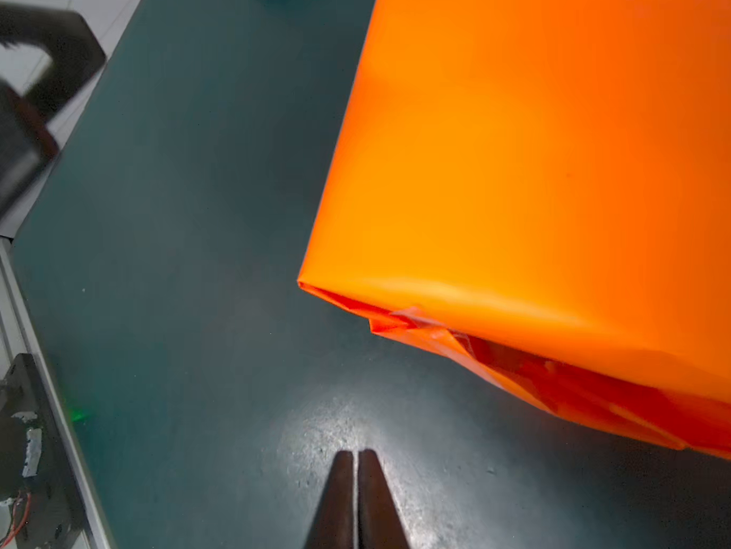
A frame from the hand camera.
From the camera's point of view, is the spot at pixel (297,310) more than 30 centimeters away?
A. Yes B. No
B. No

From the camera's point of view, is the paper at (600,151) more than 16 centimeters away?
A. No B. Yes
A. No

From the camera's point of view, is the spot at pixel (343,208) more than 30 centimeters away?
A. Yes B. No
B. No

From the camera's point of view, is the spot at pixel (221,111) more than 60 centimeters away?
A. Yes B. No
B. No

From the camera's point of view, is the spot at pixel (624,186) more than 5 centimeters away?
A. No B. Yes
B. Yes

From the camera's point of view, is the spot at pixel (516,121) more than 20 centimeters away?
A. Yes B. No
B. No

